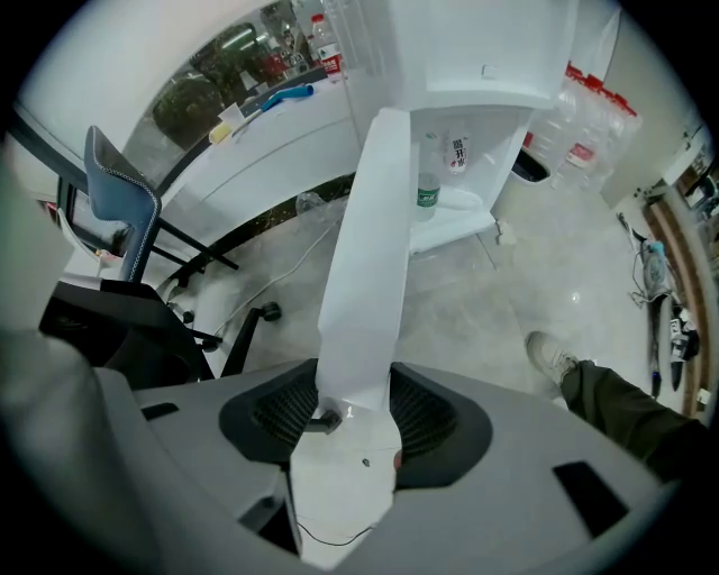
<question>What distance separates the surface at [296, 158] from the camera, in inches? No need to be exact.</question>
<answer>The depth is 18 inches.</answer>
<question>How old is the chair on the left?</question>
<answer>The photo can't show how old the chair is.</answer>
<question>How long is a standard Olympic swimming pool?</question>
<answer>An Olympic swimming pool is 50 metres long.</answer>
<question>Need the farther of the surface at [356, 382] and the surface at [219, 252] from the camera.</question>
<answer>The surface at [219, 252], by depth.</answer>
<question>Need the closer of the surface at [211, 218] and the surface at [393, 367] to the camera.</question>
<answer>Looks like the surface at [393, 367].</answer>
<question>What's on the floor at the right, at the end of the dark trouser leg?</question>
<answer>A light-coloured shoe</answer>
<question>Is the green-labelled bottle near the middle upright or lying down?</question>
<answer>Upright</answer>
<question>Could you check if the small bottle at [428, 192] is closer to the camera than 31 inches?</question>
<answer>Yes</answer>
